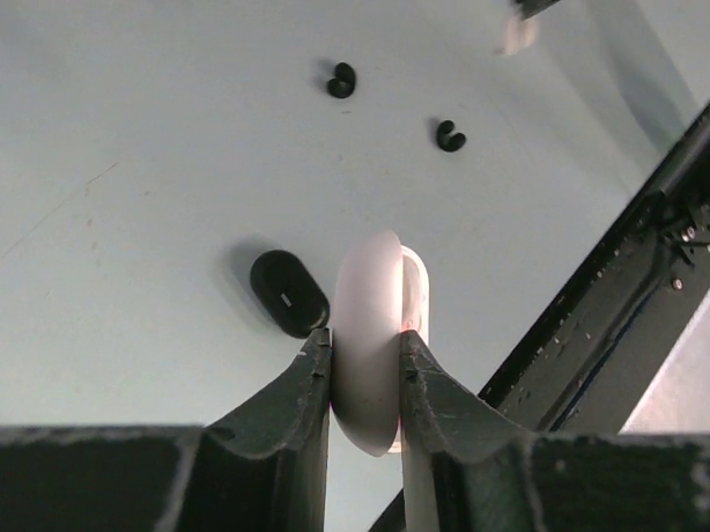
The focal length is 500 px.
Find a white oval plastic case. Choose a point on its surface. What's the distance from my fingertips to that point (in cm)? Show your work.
Where the fingertips would meet: at (369, 342), depth ~ 14.9 cm
White oval plastic case: at (379, 305), depth ~ 13.7 cm
Ahead = object depth - fingertip depth = 13.7 - 14.9 = -1.2 cm
Right of the fingertips ~ 0.3 cm
Down from the fingertips ~ -1.1 cm
Straight-line distance = sqrt(ahead**2 + right**2 + down**2) = sqrt((-1.2)**2 + 0.3**2 + (-1.1)**2) = 1.7 cm
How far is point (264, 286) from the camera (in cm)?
33.6
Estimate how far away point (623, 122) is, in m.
0.52
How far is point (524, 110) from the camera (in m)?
0.46
